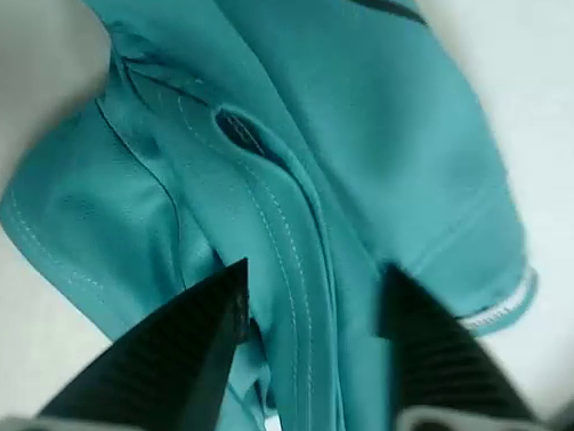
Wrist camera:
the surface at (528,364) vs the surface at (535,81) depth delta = 3.4 cm
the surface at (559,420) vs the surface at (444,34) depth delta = 5.0 cm
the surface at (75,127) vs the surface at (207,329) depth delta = 5.0 cm
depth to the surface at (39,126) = 15.9 cm
